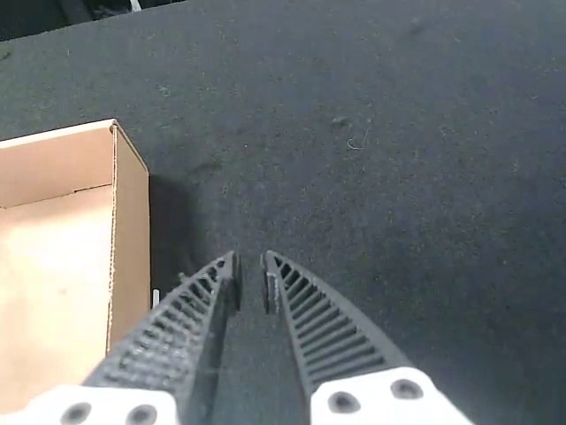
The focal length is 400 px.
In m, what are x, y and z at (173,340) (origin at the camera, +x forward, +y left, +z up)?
(0.093, 0.024, -0.031)

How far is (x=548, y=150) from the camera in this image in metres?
0.28

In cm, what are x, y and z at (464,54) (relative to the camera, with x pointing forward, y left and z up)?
(33.5, -15.6, 12.9)

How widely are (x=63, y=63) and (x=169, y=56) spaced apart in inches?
4.36

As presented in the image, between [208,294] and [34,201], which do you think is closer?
[208,294]

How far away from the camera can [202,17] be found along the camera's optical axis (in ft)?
1.34

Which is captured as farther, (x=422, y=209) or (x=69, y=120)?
(x=69, y=120)

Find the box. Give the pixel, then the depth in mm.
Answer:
[54,266], 280 mm

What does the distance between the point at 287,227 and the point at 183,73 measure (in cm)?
19.2

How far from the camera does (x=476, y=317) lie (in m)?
0.23

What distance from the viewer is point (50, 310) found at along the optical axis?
0.26m

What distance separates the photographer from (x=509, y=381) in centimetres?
21.3

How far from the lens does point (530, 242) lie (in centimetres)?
24.6

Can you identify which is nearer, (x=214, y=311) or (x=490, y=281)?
(x=214, y=311)

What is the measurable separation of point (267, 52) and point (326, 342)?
1.076 feet

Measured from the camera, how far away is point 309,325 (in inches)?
3.88

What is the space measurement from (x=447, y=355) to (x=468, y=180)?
0.394ft

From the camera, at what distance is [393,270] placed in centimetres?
25.0
